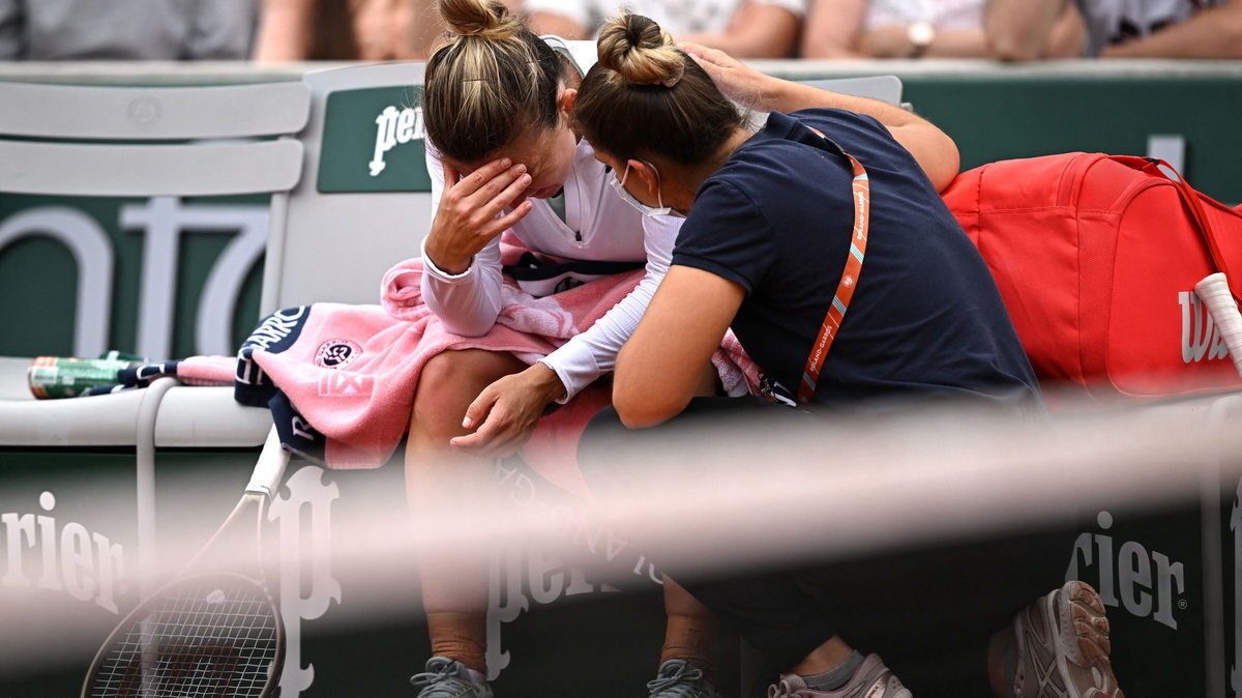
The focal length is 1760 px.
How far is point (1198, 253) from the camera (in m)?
2.598
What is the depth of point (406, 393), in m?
2.774
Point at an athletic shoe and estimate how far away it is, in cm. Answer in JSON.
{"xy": [448, 680], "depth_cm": 267.7}
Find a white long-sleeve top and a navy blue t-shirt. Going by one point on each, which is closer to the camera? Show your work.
White long-sleeve top: pixel (563, 238), depth ≈ 293.2 cm
Navy blue t-shirt: pixel (898, 279), depth ≈ 244.0 cm
Compare the depths: 244.0 < 293.2
Answer: navy blue t-shirt
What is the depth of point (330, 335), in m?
3.000
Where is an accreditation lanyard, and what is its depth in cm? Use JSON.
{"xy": [845, 279], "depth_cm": 242.4}
